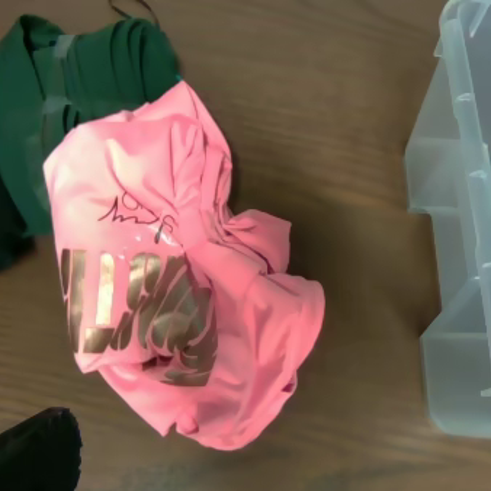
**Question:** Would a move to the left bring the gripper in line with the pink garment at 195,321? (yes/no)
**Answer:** Yes.

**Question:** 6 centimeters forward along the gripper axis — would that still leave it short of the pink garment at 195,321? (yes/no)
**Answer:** Yes.

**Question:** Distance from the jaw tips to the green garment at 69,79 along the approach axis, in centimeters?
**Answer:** Depth-wise, along the approach, the green garment at 69,79 lies in front of the fingers by 29.9 centimeters.

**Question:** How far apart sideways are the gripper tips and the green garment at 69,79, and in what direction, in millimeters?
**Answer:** Lining my fingers up with the green garment at 69,79 takes a sideways move of 167 millimeters left.

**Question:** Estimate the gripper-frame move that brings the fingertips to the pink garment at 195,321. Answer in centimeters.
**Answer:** The hand-frame displacement from the fingertips to the pink garment at 195,321 is 5.4 centimeters left, 7.3 centimeters down and 15.0 centimeters forward.

